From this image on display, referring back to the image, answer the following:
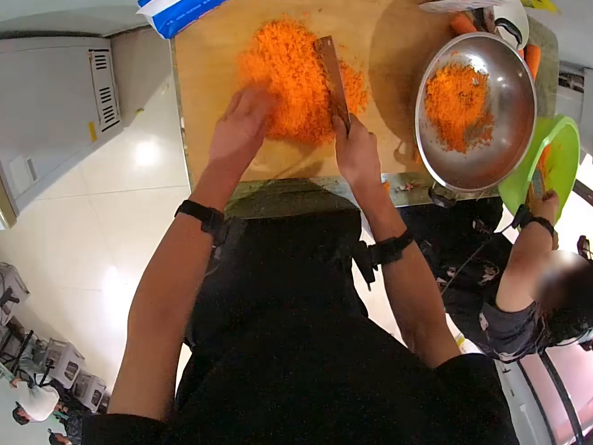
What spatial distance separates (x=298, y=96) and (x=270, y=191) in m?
0.223

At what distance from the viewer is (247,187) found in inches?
23.67

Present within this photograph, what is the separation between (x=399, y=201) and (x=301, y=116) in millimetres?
370

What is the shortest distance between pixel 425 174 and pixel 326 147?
0.284 m

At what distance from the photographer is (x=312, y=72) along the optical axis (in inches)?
18.16

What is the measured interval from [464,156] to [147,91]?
1290 millimetres

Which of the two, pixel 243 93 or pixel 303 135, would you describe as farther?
pixel 303 135

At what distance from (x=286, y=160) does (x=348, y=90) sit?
0.643ft

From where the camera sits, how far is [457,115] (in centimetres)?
55.0

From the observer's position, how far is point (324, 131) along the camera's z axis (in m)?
0.525

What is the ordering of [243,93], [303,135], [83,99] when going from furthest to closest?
[83,99], [303,135], [243,93]

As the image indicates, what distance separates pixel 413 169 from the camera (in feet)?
2.069

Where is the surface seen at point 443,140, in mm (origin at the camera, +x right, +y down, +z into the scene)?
(362, -188, 589)

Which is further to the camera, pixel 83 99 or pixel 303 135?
pixel 83 99

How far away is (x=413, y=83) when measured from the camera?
51.0 cm

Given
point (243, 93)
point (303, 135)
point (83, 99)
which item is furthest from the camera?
point (83, 99)

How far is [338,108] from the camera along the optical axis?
0.467 metres

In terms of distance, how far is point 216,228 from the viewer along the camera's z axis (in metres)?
0.382

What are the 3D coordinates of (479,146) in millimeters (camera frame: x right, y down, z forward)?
(481, -181, 589)

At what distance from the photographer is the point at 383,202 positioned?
439 mm

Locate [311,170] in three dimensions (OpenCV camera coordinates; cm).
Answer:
(3.3, -11.1, 59.8)

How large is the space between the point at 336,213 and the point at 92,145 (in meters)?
0.915
